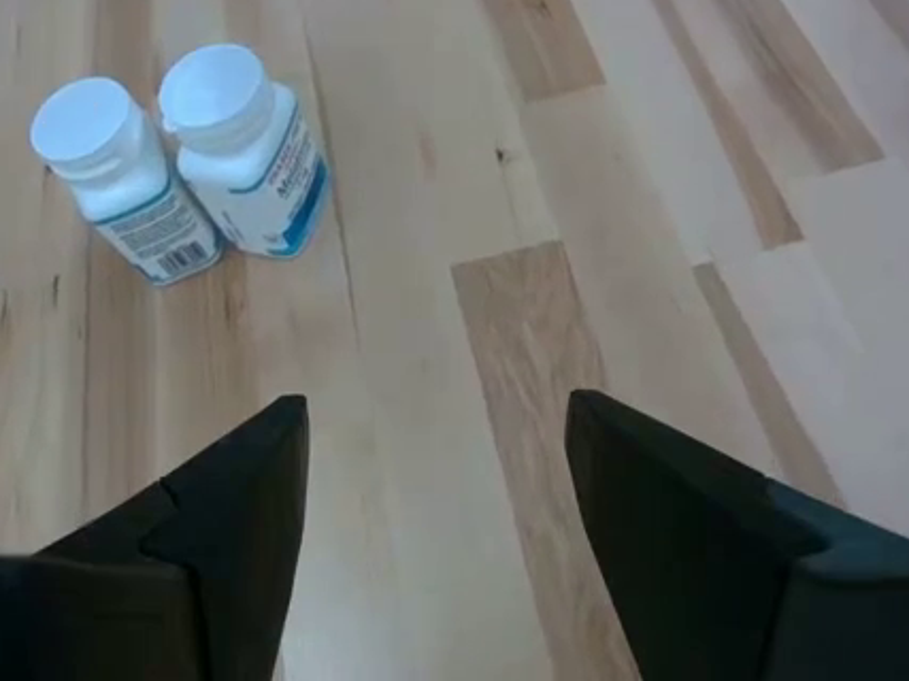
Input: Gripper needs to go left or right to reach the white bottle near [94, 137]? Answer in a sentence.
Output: With respect to the fingers, the white bottle near [94, 137] is located on the left.
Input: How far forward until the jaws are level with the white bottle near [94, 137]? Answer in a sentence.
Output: The forward offset of the white bottle near [94, 137] from the gripper's fingertips along the tool axis is 15.2 cm.
